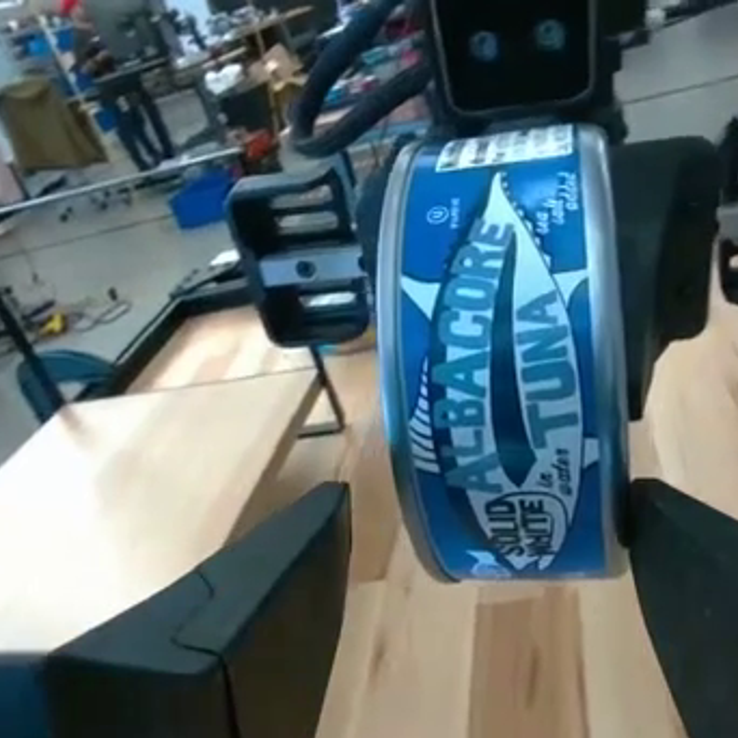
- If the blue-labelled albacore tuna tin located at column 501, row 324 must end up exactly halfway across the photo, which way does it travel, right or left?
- left
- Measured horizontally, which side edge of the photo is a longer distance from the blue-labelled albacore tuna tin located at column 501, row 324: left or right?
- left
